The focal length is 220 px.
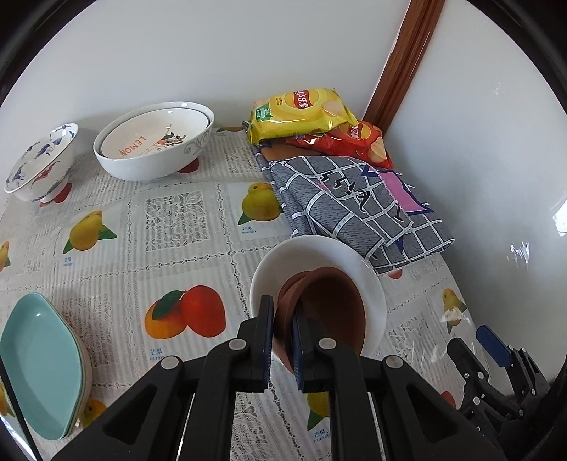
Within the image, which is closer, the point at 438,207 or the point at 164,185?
the point at 164,185

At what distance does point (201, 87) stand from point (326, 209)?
0.347 m

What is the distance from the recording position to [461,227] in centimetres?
36.9

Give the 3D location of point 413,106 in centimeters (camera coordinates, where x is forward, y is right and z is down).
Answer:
(38.8, 33.5, -35.3)

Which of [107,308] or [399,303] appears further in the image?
[399,303]

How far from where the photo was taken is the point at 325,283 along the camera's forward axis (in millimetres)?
130

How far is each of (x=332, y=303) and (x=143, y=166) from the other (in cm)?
25.8

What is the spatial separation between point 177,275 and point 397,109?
619 mm

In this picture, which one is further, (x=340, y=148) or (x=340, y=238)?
(x=340, y=148)

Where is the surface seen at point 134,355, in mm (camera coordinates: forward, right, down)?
(155, -139, 103)

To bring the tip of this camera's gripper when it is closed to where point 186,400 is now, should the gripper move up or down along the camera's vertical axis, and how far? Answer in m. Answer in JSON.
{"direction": "down", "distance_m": 0.019}

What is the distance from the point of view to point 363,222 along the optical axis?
212 mm

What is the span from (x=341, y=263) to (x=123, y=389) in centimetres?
24.9

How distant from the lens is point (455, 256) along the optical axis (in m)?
0.397

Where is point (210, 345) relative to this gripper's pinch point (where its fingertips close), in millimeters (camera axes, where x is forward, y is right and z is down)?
(51, -64, 57)

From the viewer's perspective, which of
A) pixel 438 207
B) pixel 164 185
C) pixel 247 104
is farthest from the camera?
pixel 438 207

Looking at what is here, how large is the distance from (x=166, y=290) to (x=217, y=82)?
38.4 centimetres

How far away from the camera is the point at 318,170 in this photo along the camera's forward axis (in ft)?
0.949

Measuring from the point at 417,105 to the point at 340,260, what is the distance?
0.494 metres

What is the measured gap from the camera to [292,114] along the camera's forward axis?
31.5cm

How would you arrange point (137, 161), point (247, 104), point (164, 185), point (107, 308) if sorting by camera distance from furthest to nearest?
point (247, 104) > point (164, 185) > point (137, 161) > point (107, 308)

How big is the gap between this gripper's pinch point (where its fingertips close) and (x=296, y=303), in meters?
0.030

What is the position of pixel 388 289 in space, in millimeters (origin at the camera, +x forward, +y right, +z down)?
(257, 143, 56)

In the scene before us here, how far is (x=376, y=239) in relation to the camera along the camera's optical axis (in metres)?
0.199

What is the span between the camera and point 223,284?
0.715 ft

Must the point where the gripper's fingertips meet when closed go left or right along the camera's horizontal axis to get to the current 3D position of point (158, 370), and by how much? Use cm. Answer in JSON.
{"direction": "left", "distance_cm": 4.0}

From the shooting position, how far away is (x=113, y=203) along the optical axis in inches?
9.27
